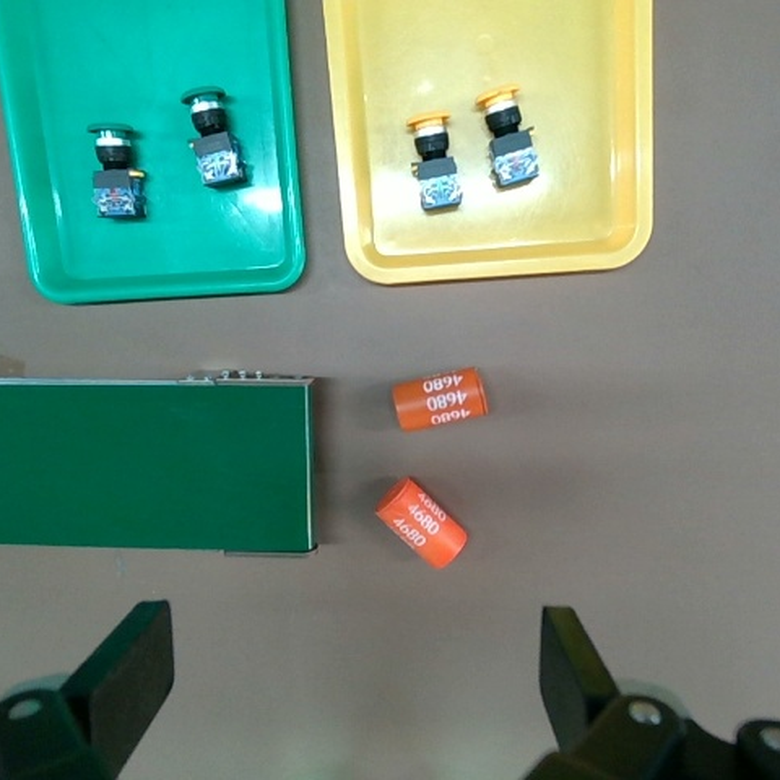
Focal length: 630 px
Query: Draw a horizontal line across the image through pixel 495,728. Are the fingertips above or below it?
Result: The fingertips appear above pixel 495,728 in the image.
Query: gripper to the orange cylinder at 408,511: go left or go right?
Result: Right for the orange cylinder at 408,511.
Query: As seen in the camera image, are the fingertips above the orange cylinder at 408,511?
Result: No.
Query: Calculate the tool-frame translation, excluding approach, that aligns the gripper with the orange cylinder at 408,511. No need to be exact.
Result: You'd move 0.02 meters right and 0.10 meters down.
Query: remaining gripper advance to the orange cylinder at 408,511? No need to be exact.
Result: 0.41 meters along the approach axis.
